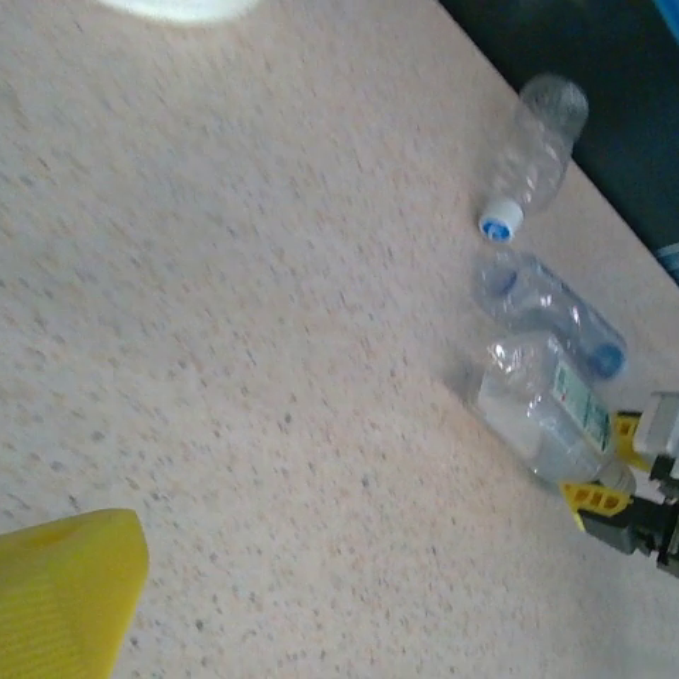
**Question:** With image rows numbered from the top starting at zero, is the row number of the blue-capped bottle near 543,302 larger than that of the green-labelled bottle near 549,412?
**Answer:** no

**Question:** Would cropping away the right half of this picture keep the green-labelled bottle near 549,412 in view?
**Answer:** no

**Question:** Does hugging the left side of the frame give less or more clearance from the blue-capped bottle near 543,302 than hugging the right side?
**Answer:** more

